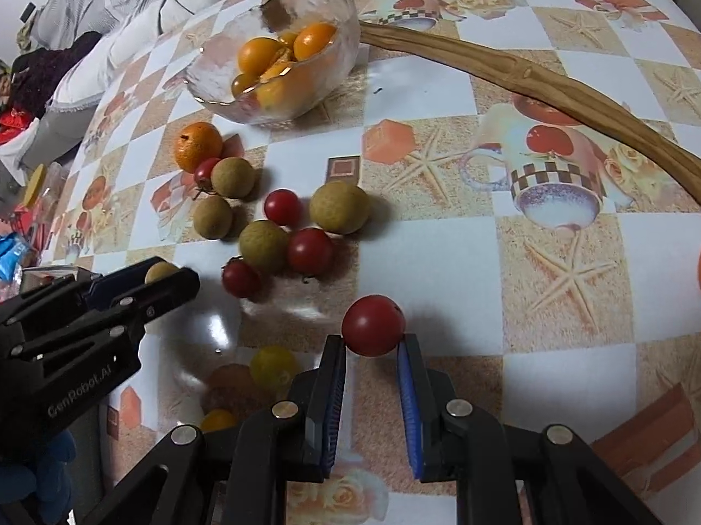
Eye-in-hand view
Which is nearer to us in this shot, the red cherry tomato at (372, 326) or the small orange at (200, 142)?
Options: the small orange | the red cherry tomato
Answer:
the red cherry tomato
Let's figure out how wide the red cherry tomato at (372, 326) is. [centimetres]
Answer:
2.3 centimetres
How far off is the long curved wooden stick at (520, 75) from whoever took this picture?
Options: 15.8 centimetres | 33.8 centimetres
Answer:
15.8 centimetres
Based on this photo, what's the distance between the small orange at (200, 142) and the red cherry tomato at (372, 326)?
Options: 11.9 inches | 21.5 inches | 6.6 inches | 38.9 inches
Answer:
6.6 inches
